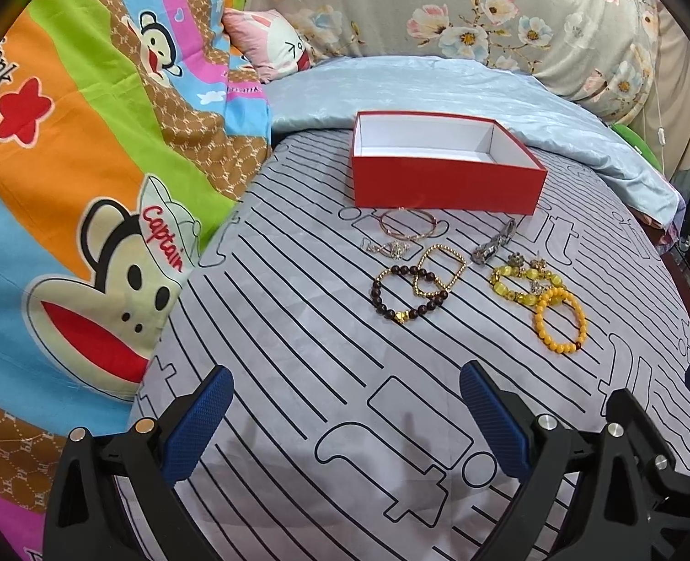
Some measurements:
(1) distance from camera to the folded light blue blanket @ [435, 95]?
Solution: Roughly 54 centimetres.
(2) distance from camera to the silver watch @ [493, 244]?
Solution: Roughly 25 centimetres.
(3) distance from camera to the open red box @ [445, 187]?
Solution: Roughly 28 centimetres.
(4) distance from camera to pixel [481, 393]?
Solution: Roughly 9 centimetres.
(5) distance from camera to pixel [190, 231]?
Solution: Roughly 29 centimetres.
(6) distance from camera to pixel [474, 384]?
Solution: Roughly 10 centimetres.
